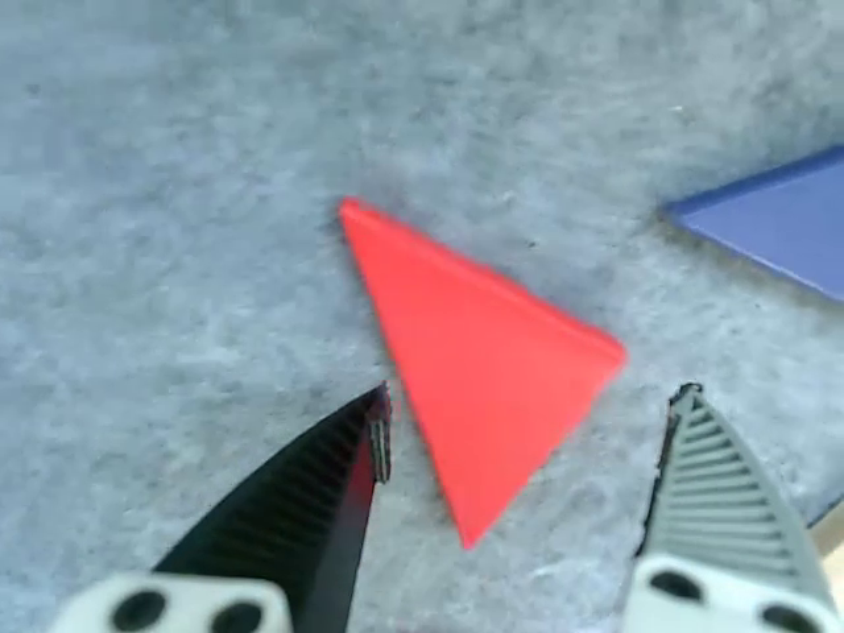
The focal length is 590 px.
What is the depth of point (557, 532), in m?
0.161
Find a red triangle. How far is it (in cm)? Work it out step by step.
Position in the image: (503, 372)
Edges: (402, 375), (565, 313)
Size in pixels = sqrt((565 - 402)^2 + (375 - 313)^2) = 174 px
Actual size ≈ 3.9 cm
Depth = focal length * actual size / size in pixels = 590 * 3.9 / 174 = 13.2 cm
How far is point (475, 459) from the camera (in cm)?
14.5
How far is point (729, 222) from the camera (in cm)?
11.5
